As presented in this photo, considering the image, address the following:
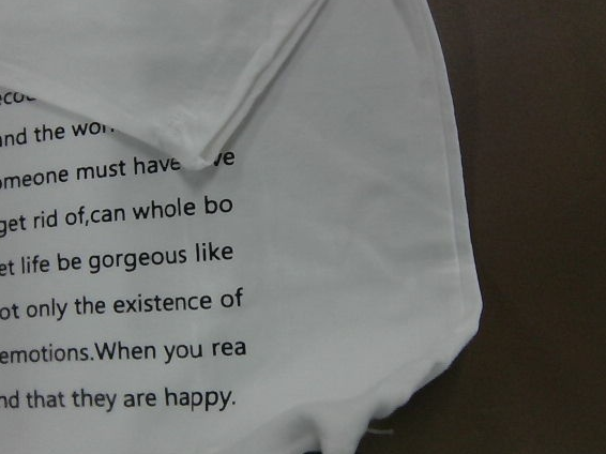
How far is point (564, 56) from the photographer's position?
8.50 inches

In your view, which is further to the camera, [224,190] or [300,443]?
[224,190]

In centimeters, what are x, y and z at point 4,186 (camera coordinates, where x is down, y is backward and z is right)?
(-2.1, -24.9, -15.3)

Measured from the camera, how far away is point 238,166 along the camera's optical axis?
23.3 cm

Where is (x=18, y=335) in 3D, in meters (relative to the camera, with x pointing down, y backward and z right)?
(0.054, -0.243, -0.141)

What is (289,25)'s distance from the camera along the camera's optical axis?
231 mm

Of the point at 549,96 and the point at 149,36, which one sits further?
the point at 149,36

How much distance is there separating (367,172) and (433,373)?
0.090 meters

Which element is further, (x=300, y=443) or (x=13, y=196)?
(x=13, y=196)

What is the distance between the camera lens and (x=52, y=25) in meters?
0.247

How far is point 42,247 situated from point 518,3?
0.828ft

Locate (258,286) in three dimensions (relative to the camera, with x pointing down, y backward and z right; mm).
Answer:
(27, -228, -20)

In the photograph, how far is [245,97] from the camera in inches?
9.15

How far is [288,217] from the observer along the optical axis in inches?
8.98

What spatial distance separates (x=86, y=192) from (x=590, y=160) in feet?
0.759

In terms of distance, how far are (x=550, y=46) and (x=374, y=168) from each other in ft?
0.304

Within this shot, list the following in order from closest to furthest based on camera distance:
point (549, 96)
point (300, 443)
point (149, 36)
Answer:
1. point (300, 443)
2. point (549, 96)
3. point (149, 36)

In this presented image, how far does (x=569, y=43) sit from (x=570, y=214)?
7.5 centimetres

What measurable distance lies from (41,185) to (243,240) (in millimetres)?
109

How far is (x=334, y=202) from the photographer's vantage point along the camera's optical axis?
0.225 m

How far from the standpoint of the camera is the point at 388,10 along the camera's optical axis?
225 mm

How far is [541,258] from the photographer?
0.214 m

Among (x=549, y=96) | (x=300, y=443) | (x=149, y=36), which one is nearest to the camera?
(x=300, y=443)
